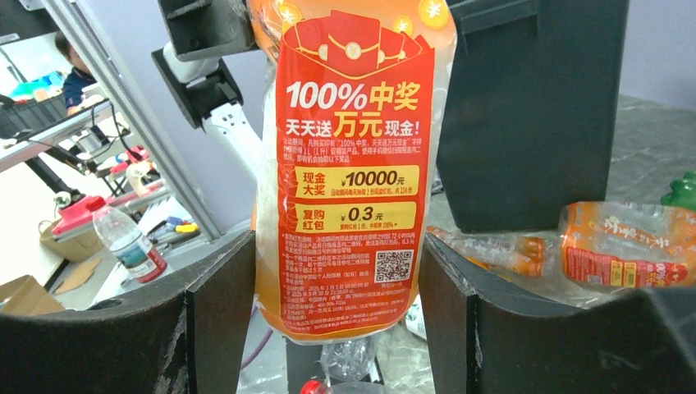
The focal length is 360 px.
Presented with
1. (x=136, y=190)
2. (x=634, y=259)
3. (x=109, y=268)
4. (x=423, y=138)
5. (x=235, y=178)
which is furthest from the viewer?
(x=109, y=268)

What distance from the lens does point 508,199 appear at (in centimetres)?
52.0

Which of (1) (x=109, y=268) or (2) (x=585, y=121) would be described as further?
(1) (x=109, y=268)

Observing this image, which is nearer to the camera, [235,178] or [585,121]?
[585,121]

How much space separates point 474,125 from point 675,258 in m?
0.260

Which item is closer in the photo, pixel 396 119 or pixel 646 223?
pixel 396 119

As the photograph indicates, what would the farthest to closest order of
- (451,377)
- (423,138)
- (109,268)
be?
(109,268) → (423,138) → (451,377)

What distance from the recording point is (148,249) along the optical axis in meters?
0.698

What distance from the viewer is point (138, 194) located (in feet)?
4.038

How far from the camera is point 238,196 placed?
0.845m

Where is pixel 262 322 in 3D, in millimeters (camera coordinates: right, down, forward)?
(-148, 203, 568)

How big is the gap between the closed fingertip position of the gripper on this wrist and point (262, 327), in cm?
47.2

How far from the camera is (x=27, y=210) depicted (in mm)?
2883

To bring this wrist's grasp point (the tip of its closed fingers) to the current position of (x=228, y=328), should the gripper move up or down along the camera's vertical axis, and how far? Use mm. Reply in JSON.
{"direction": "down", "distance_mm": 21}

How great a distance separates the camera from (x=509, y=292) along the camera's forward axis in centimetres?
8.2

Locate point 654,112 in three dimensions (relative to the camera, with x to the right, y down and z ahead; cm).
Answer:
(59.8, -16.4, 70.1)

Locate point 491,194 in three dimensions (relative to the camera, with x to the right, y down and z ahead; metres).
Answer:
(0.201, -0.002, 0.523)

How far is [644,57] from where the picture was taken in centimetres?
73.4

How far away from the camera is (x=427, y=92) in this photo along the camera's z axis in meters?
0.113

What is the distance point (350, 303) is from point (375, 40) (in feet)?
0.283

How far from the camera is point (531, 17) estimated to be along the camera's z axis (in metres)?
0.363

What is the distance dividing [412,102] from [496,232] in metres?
0.508

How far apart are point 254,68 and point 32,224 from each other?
3.270 metres

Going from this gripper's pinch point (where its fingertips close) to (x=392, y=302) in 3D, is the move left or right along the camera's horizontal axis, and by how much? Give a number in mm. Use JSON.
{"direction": "right", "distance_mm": 20}

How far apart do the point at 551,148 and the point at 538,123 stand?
4.0 cm

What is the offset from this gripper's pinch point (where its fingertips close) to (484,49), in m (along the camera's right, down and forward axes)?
(0.152, -0.182, 0.247)

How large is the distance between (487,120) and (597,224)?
0.186 meters
